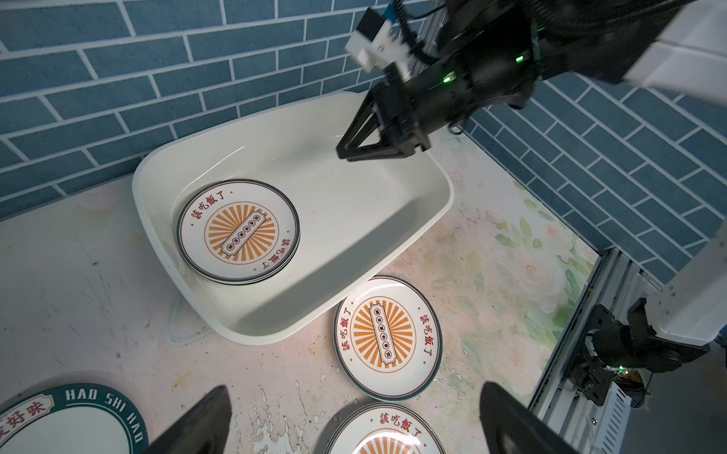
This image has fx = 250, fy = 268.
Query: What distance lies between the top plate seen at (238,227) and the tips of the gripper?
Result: 37.8 centimeters
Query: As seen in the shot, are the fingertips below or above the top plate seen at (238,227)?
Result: below
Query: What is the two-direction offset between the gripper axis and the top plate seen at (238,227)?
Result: left 18.2 centimeters / down 7.0 centimeters
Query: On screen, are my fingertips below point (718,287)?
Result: yes
